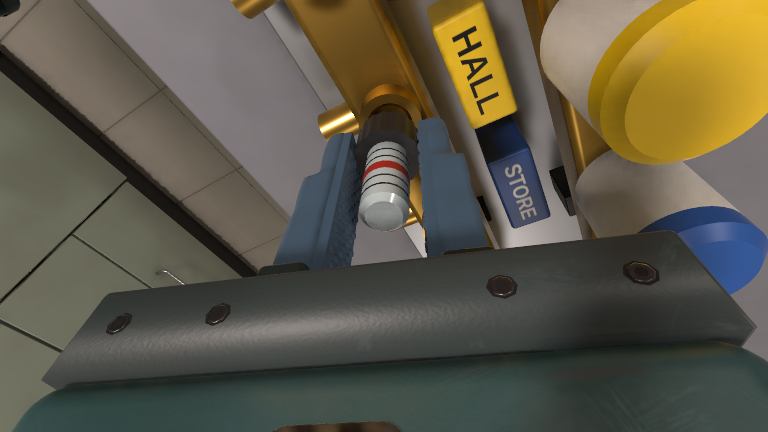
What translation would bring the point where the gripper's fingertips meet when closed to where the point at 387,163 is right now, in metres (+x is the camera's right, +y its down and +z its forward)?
(-0.001, 0.011, -0.028)

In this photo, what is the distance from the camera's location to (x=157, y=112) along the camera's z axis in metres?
1.090

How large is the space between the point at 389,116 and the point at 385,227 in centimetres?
4.9

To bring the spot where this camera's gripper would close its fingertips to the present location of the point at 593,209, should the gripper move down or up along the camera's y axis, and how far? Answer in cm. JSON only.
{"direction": "down", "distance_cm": 2.5}

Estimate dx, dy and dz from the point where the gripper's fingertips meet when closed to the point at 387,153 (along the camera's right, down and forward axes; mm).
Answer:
(-1, 6, -22)

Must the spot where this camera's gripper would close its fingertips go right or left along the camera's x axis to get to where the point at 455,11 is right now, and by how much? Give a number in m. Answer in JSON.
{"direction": "right", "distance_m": 0.027}

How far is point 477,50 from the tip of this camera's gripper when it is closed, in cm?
5.4

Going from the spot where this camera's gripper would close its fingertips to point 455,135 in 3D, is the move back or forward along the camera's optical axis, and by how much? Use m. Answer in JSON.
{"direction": "forward", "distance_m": 0.074}

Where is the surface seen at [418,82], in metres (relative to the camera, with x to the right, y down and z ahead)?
(0.016, -0.061, 0.166)

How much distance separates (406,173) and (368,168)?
0.043 ft

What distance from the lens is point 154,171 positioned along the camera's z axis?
1.225 m

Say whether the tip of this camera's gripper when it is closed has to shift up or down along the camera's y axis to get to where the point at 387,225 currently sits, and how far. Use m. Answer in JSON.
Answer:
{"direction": "down", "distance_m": 0.031}

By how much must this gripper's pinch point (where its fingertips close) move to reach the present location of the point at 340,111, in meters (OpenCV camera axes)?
(-0.024, -0.025, 0.036)

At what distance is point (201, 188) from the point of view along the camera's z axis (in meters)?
1.263

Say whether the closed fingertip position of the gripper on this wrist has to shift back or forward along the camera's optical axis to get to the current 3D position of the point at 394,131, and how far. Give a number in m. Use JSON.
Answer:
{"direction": "back", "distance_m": 0.018}

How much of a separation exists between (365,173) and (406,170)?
0.046 feet

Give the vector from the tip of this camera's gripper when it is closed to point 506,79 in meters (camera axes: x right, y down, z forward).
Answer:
(0.051, -0.031, 0.007)

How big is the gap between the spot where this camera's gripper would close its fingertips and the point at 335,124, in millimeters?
49

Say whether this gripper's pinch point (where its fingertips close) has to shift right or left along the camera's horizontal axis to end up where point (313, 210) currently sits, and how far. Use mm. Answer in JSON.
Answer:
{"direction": "left", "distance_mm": 23}

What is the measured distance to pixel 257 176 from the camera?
25.7 centimetres
